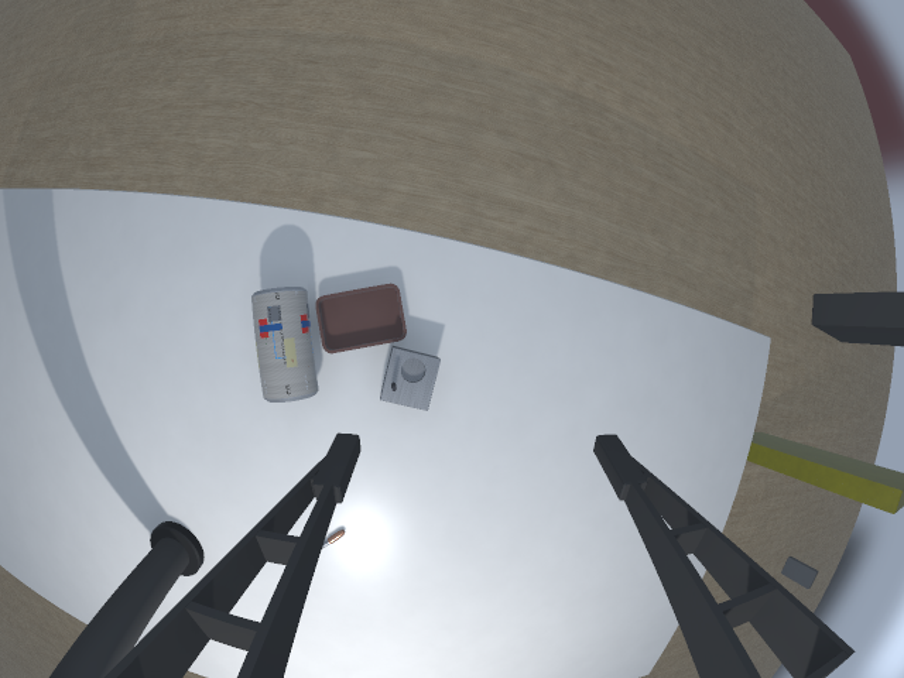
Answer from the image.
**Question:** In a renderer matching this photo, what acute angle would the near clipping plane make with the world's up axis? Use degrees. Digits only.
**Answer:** 80

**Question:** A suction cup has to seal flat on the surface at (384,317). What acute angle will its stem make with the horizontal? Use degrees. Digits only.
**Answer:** 90

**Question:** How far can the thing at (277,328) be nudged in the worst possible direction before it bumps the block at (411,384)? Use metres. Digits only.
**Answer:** 0.07

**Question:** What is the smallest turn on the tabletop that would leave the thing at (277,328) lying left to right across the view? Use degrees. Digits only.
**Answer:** 84

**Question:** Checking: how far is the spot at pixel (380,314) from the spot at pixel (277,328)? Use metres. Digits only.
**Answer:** 0.13

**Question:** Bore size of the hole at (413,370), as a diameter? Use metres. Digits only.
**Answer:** 0.03

